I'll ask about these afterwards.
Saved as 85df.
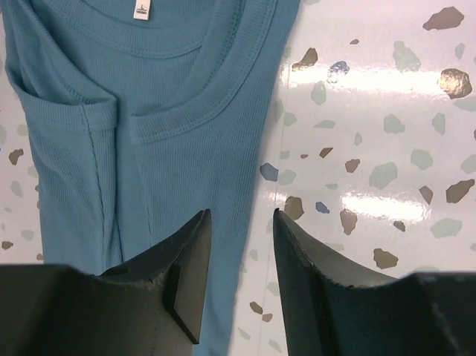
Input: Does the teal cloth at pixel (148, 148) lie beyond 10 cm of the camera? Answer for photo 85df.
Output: yep
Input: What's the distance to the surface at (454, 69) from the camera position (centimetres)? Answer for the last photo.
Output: The camera is 17.7 cm from the surface at (454, 69).
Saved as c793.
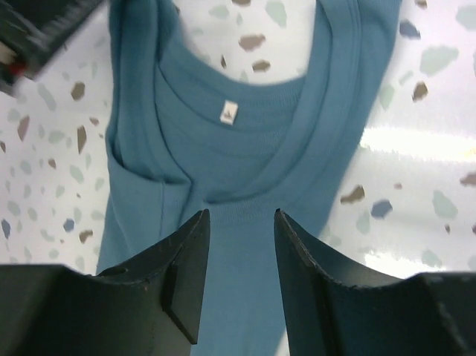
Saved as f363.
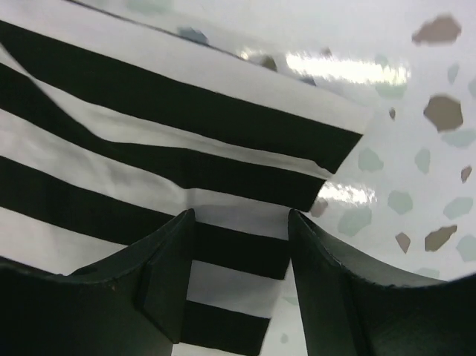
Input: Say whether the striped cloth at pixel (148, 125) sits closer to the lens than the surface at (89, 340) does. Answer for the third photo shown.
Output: nope
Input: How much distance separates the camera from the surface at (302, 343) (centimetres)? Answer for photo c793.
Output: I'd estimate 8.2 cm.
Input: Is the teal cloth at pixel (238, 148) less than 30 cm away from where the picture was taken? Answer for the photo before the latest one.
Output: yep
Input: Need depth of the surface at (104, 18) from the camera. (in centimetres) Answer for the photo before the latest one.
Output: The depth is 25.9 cm.
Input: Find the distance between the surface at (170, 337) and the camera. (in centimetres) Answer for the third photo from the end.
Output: About 7.1 cm from the camera.
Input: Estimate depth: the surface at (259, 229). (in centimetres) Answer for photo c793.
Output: It's 24.3 cm away.
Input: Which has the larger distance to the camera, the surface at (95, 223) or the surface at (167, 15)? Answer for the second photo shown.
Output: Farther: the surface at (95, 223)
